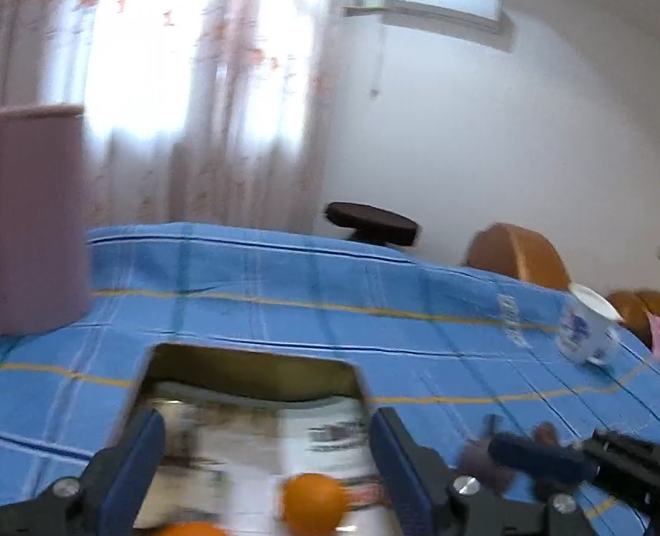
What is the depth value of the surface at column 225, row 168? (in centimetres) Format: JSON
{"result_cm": 154.9}
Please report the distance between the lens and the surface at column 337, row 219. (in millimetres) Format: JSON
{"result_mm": 2196}
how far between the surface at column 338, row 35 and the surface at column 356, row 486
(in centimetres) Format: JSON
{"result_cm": 268.4}
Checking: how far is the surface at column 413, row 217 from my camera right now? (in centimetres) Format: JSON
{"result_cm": 261.2}
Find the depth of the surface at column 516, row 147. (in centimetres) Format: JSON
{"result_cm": 227.8}
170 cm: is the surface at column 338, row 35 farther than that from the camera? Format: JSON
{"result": true}
